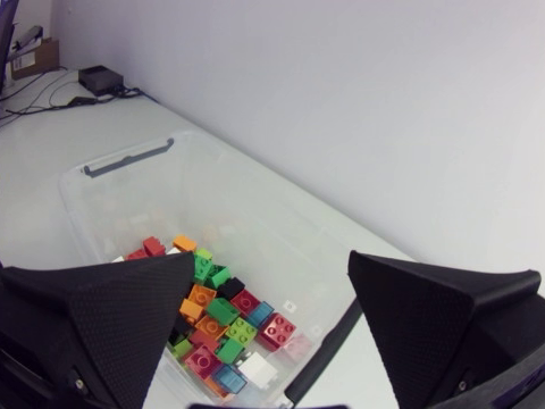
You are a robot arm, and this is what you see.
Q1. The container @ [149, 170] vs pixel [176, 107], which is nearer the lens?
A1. The container @ [149, 170]

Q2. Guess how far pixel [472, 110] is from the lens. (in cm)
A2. 32.5 cm

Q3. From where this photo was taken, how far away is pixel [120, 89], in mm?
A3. 739 mm

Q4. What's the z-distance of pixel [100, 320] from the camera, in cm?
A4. 5.2 cm

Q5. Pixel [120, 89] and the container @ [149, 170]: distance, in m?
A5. 0.694 m

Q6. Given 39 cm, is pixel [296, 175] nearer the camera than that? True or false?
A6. False

